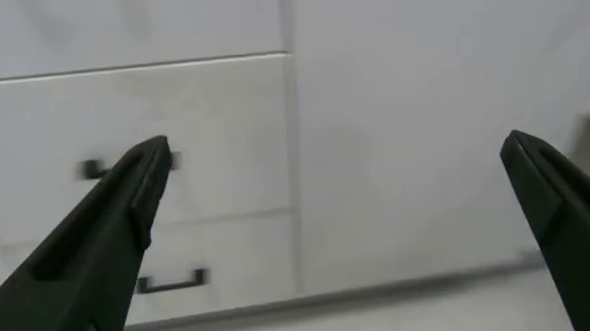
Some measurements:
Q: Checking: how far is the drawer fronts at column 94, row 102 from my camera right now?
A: I'd say 461 millimetres.
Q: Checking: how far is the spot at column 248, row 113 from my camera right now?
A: I'd say 497 millimetres.
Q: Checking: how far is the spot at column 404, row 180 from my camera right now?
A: I'd say 602 millimetres.
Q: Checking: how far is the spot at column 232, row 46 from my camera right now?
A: I'd say 448 millimetres.
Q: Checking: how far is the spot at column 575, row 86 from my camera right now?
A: I'd say 551 millimetres.
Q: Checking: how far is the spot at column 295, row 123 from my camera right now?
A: I'd say 515 millimetres.
